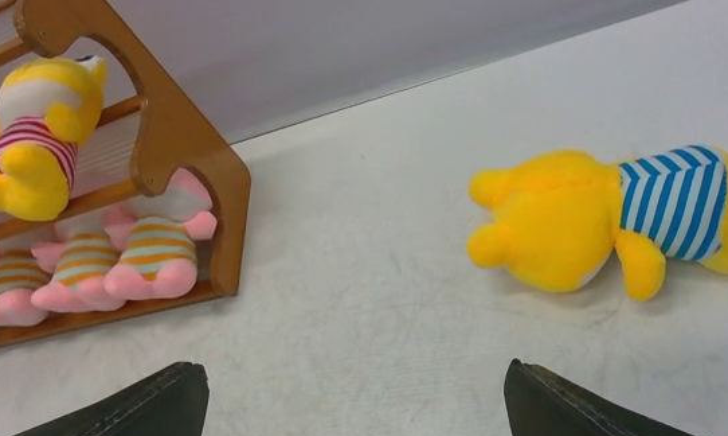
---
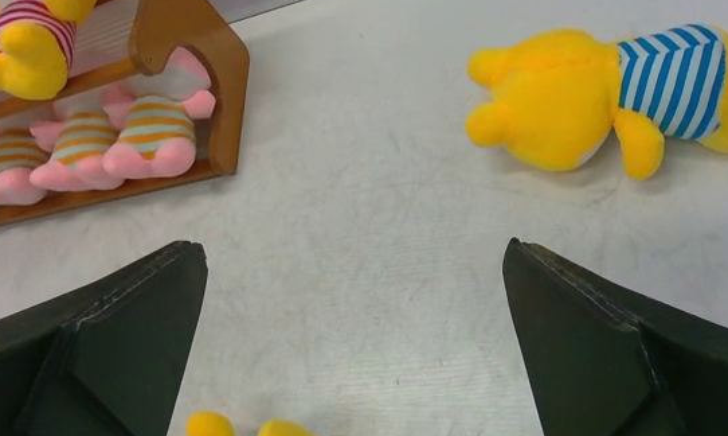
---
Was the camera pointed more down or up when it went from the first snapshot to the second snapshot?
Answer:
Down
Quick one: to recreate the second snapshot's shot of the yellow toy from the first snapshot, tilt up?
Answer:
No
